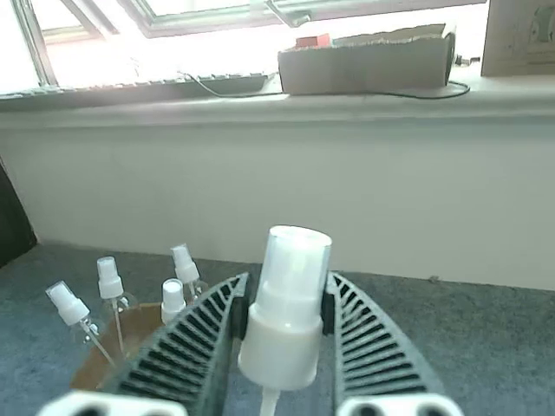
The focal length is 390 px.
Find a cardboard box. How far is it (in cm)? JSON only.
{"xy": [405, 58], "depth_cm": 37.8}
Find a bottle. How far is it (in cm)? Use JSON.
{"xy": [85, 328], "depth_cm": 38.9}
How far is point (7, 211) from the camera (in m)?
0.705
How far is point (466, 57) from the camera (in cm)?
46.8
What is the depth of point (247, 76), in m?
0.478
